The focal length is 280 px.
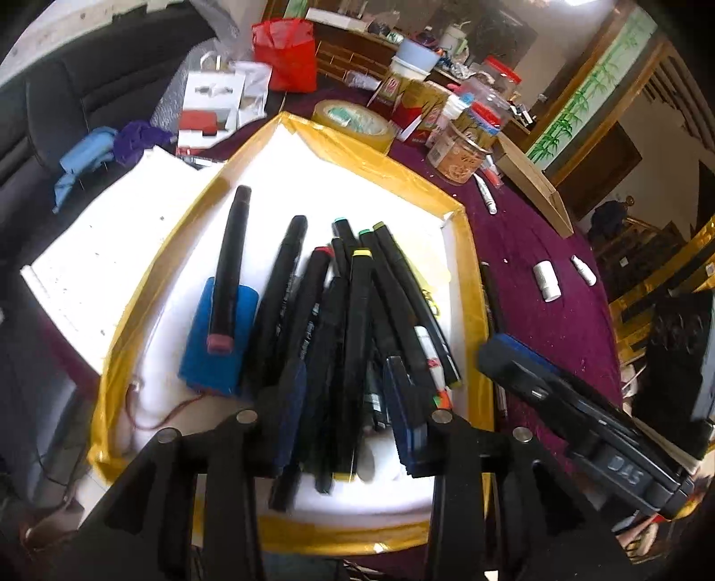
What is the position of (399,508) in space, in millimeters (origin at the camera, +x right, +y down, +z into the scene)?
(37, 144, 141)

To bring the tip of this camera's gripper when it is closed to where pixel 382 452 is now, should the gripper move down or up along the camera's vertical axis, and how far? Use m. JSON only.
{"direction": "down", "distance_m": 0.051}

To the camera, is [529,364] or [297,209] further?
[297,209]

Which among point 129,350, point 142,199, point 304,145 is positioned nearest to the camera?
point 129,350

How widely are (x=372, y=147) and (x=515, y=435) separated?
1.002 ft

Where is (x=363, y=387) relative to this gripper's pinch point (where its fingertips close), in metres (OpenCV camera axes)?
(0.011, 0.017, 0.017)

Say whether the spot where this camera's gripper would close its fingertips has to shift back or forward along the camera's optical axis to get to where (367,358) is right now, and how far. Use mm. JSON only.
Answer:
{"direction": "forward", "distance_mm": 25}

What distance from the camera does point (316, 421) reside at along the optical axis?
0.439 ft

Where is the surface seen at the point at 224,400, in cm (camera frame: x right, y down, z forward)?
(-6.7, 6.0, 13.6)

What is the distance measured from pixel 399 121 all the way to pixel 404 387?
0.434 metres

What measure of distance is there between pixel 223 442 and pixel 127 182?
23.9cm

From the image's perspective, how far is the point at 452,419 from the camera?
7.4 centimetres

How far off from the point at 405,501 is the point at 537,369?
125 millimetres

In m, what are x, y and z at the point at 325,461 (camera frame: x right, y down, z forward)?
(-0.010, 0.090, 0.129)

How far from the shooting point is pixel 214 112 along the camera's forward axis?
1.888 ft

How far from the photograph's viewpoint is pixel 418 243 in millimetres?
276

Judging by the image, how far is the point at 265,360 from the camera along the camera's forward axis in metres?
0.144

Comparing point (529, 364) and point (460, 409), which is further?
point (460, 409)

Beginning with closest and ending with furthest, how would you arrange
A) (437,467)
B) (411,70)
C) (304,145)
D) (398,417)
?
(437,467) → (398,417) → (304,145) → (411,70)

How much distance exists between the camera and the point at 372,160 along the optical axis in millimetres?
263

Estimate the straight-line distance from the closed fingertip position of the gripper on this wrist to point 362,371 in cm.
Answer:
2.3

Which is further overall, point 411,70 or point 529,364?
point 411,70

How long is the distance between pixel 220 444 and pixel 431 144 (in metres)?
0.499

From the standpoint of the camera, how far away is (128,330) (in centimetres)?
10.4

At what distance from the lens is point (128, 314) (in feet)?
0.333

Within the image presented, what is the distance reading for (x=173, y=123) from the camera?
66.8cm

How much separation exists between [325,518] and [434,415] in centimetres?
11.2
